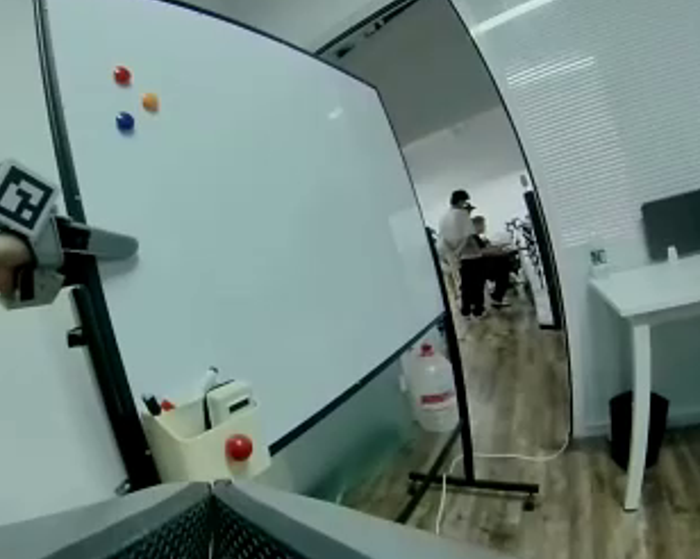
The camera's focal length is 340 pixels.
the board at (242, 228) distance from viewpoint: 57.0 cm
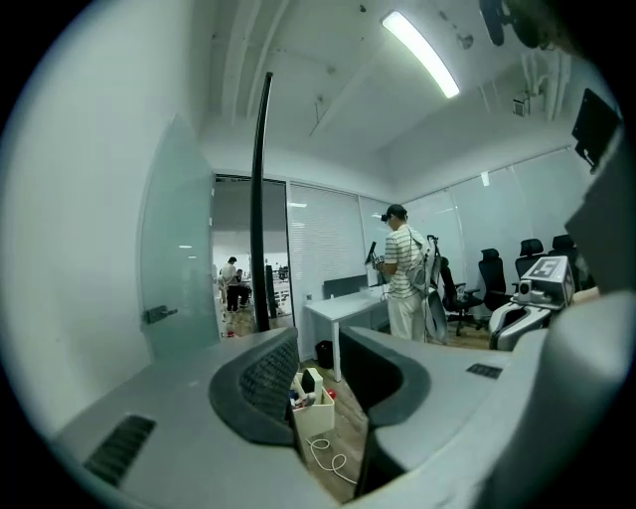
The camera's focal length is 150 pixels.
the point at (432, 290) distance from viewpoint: 108.8 cm
